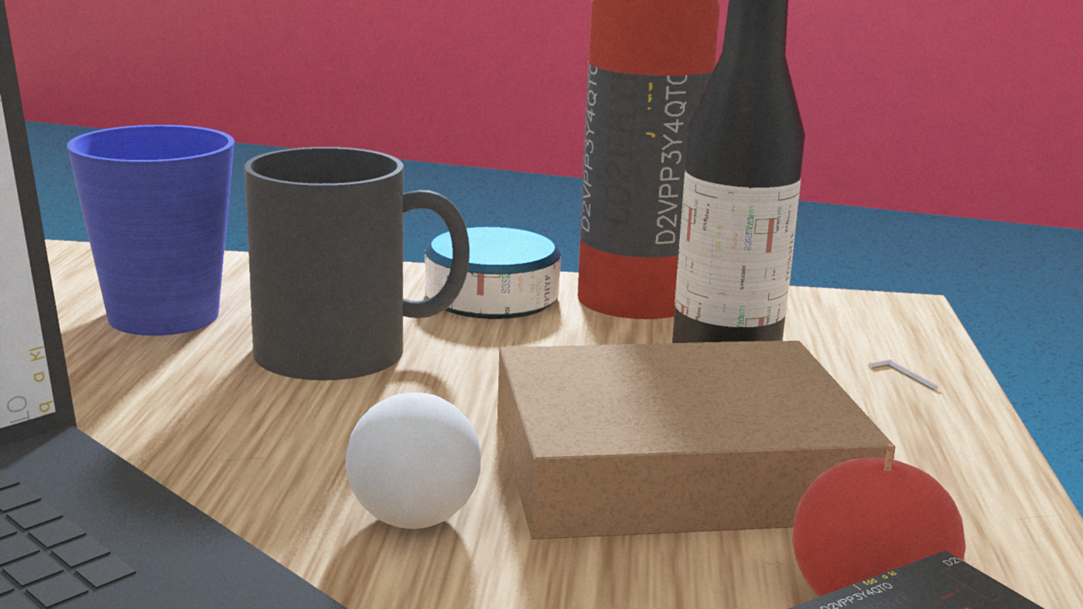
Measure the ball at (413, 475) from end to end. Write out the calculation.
True span ≈ 5.5 cm
Opposite edges: (413, 392), (413, 528)
Span in the image = 528 - 392 = 136 px
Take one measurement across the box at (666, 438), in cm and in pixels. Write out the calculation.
True span ≈ 16.9 cm
Opposite edges: (505, 443), (882, 432)
Span in the image = √((882 - 505)² + (443 - 432)²) = 377 px
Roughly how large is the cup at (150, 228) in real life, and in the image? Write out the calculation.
True span ≈ 13.0 cm
Opposite edges: (150, 125), (150, 335)
Span in the image = 335 - 125 = 210 px
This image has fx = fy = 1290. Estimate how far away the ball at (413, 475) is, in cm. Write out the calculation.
Depth = focal length × true span / span in the image = 1290 × 5.5 / 136 = 52.2 cm
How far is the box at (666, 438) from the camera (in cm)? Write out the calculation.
Depth = focal length × true span / span in the image = 1290 × 16.9 / 377 = 57.8 cm
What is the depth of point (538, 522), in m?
0.536
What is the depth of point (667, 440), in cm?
54.5
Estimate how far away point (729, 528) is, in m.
0.551
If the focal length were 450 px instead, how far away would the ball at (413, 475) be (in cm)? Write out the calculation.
Depth = focal length × true span / span in the image = 450 × 5.5 / 136 = 18.2 cm
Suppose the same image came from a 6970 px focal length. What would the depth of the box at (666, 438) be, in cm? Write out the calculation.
Depth = focal length × true span / span in the image = 6970 × 16.9 / 377 = 312.4 cm
